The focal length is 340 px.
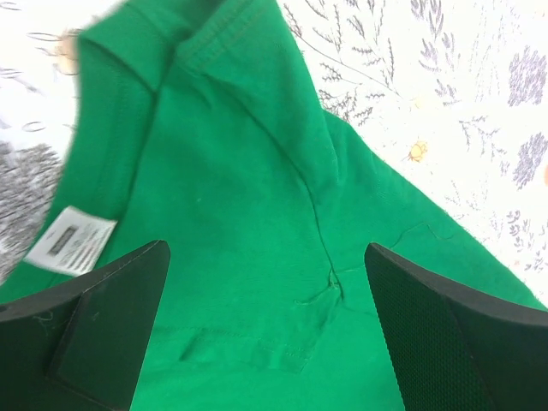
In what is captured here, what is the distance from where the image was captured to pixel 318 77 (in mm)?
199

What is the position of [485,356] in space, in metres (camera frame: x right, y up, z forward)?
(0.044, -0.030, 0.067)

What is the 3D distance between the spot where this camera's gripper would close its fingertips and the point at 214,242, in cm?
5.7

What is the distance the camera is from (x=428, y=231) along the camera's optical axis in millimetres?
292

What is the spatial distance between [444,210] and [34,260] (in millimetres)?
307

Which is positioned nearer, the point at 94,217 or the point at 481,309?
the point at 481,309

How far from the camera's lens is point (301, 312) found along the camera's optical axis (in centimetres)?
25.2

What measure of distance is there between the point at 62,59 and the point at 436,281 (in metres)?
0.164

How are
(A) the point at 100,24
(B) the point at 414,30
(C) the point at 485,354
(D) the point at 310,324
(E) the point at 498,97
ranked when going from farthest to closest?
(E) the point at 498,97 → (D) the point at 310,324 → (B) the point at 414,30 → (A) the point at 100,24 → (C) the point at 485,354

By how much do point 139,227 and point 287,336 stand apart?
142mm

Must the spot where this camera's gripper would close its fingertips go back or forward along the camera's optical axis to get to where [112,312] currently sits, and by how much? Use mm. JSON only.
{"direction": "back", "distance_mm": 51}

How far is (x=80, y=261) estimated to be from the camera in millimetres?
163

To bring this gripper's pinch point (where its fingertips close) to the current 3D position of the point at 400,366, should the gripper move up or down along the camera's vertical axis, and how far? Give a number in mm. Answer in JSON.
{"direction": "down", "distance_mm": 34}

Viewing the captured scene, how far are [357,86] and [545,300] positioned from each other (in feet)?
1.657

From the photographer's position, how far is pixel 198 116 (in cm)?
17.0

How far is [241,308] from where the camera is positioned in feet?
0.732

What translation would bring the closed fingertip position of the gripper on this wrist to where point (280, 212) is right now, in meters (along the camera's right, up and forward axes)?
(0.010, 0.015, 0.062)

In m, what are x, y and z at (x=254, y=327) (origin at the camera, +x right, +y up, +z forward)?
(-0.009, -0.083, 0.234)

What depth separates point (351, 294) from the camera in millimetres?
273

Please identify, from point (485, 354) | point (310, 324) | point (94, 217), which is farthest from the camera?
point (310, 324)

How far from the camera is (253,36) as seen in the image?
15.6 centimetres

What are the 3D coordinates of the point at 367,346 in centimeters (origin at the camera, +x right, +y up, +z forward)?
(9.3, -12.7, 30.8)

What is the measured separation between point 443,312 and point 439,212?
0.236m

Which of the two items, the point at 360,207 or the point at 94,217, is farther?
the point at 360,207

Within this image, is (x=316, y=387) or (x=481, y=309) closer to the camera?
(x=481, y=309)

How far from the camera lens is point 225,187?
7.44 inches

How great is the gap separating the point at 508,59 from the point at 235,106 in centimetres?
25.2
